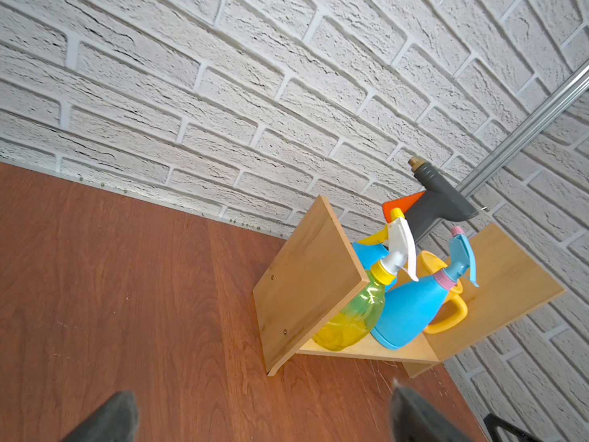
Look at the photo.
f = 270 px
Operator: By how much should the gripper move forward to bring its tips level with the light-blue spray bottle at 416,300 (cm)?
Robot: 28.4 centimetres
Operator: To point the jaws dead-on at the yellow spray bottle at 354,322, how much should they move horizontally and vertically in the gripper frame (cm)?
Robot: right by 12.0 centimetres and down by 16.7 centimetres
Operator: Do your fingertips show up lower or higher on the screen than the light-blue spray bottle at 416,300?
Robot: lower
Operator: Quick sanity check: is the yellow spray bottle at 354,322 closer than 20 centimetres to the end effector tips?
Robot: no
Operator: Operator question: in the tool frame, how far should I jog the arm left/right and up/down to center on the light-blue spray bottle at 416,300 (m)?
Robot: right by 0.237 metres and down by 0.179 metres
